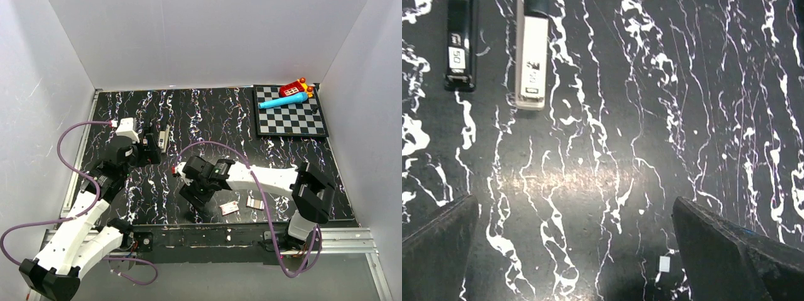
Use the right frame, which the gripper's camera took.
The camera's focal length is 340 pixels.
**How should I move, left or right, to get my gripper in line with the slim black bar at [459, 38]?**
Left.

**Estimate how much forward motion is left before the fingertips draw even with the slim black bar at [459, 38].**
22.0 cm.

